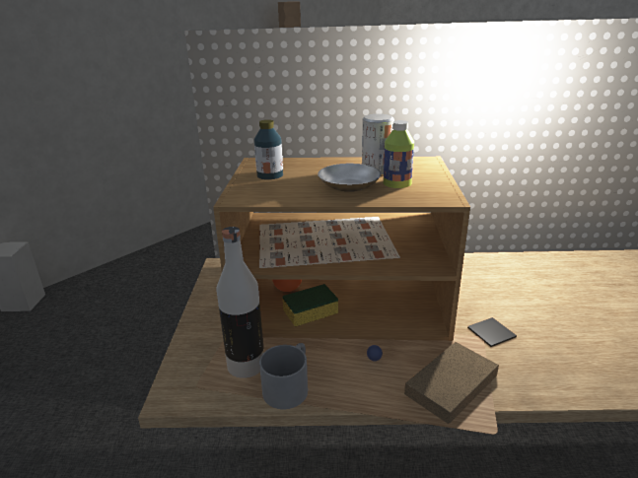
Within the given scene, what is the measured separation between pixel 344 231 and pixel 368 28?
1.742 feet

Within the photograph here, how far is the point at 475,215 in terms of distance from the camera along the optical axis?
4.695 feet

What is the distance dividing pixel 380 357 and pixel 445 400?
0.520ft

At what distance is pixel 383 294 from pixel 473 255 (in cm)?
34.1

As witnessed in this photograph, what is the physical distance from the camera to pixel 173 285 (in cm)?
275.1

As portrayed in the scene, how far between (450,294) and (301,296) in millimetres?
325

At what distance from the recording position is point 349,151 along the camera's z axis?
4.384ft

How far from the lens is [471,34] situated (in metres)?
1.194

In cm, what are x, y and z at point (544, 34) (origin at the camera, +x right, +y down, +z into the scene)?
(58.1, -52.5, 119.5)

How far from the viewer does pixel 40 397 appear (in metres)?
1.998

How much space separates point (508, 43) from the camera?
1204 millimetres

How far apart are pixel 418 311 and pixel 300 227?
0.340 m

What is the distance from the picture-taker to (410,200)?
889 millimetres

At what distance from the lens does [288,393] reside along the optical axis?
32.63 inches

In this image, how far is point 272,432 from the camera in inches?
71.67

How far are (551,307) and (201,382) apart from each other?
79.8 centimetres

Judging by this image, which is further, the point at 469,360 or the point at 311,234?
the point at 311,234

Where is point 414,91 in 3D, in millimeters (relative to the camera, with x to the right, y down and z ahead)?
(259, -400, 1259)

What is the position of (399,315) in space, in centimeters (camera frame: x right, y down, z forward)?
(18.2, 17.3, 106.2)

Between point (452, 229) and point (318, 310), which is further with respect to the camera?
point (318, 310)
